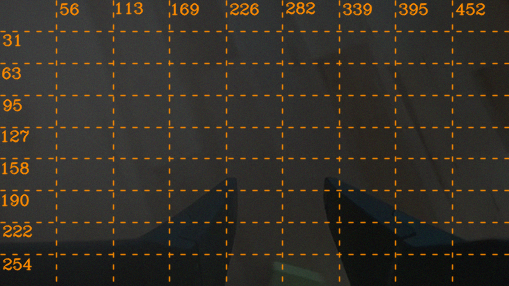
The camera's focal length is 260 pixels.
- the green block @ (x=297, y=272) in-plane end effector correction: Right: 0.4 inches, down: 2.6 inches
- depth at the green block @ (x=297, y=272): 5.8 inches
